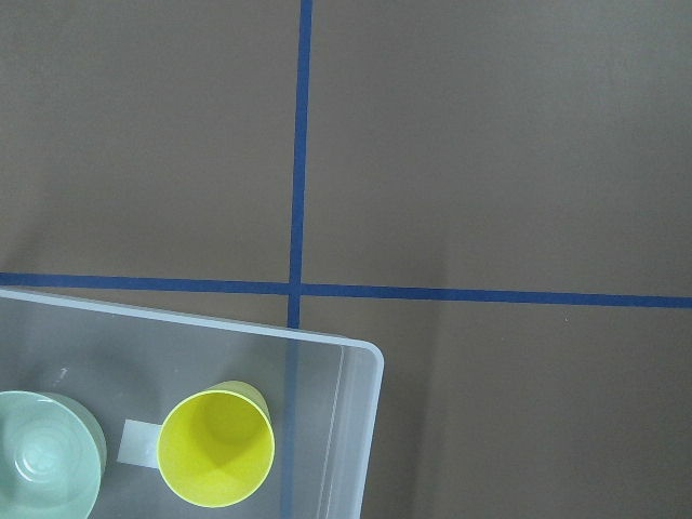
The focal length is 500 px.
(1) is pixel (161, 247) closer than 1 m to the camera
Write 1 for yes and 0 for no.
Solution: 1
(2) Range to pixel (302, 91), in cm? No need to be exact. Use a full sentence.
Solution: The estimated depth of pixel (302, 91) from the camera is 43 cm.
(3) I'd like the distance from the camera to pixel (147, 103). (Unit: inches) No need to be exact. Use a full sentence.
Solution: The range from the camera to pixel (147, 103) is 16 in.
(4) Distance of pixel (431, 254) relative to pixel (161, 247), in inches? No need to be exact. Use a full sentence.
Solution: A string stretched from pixel (161, 247) to pixel (431, 254) would measure 9 in.
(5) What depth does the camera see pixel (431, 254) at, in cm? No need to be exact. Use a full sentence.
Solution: Looking through the camera, pixel (431, 254) is about 43 cm away.
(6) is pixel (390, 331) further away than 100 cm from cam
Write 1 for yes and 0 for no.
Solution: 0
